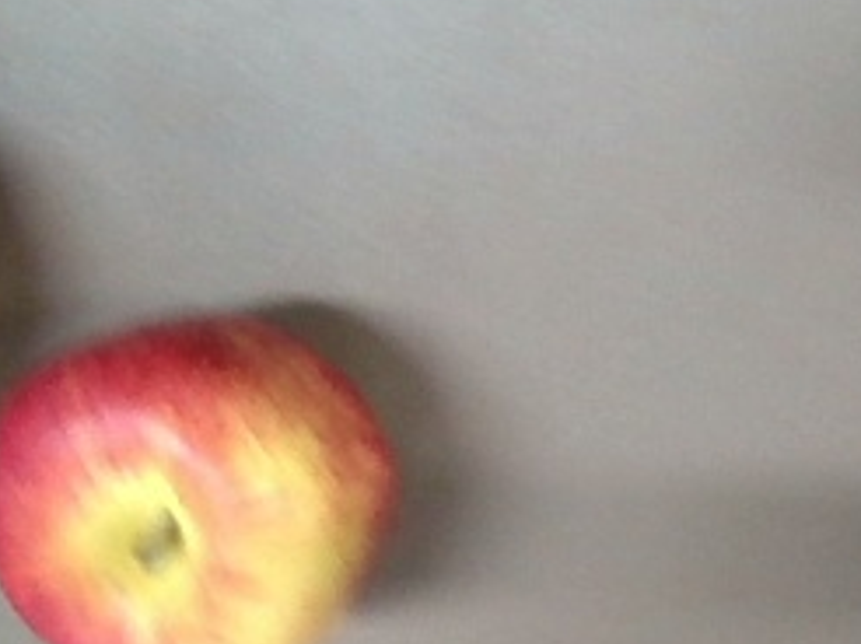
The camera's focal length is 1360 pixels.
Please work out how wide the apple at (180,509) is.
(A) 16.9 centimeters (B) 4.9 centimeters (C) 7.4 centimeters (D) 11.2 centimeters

C

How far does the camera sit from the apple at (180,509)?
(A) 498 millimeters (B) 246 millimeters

B

